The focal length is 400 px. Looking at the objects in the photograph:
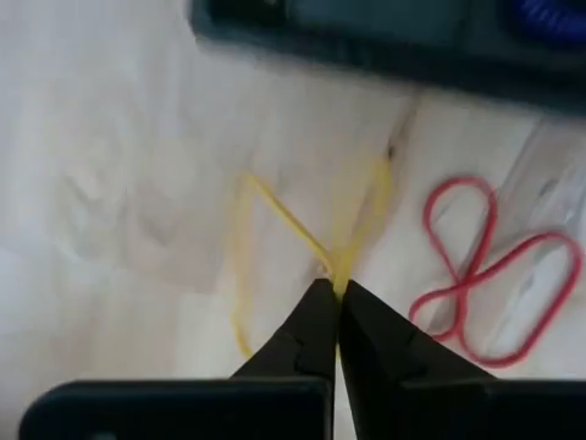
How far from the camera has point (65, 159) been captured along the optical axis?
0.530 feet

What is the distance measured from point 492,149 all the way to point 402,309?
0.073m

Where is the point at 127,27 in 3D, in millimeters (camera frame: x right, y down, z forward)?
(-59, -69, 141)

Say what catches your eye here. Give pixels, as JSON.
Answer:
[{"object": "thin yellow rubber band", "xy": [269, 232]}, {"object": "red band", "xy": [488, 281]}]

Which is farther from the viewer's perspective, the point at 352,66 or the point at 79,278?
the point at 79,278

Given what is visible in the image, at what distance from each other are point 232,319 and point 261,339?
0.054 ft

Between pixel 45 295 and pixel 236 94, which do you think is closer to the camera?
pixel 236 94

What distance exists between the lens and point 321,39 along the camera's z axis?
0.290 ft

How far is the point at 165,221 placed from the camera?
0.166m

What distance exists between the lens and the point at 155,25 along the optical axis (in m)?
0.140

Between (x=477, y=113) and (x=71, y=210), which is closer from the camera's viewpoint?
(x=477, y=113)

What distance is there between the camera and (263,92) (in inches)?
5.66

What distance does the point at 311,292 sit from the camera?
96 mm

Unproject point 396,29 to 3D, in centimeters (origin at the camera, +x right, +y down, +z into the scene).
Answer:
(3.3, -6.0, 12.5)

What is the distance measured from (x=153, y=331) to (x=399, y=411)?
0.156 m

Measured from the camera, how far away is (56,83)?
0.495ft

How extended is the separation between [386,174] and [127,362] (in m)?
0.154

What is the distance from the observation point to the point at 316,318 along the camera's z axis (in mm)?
80
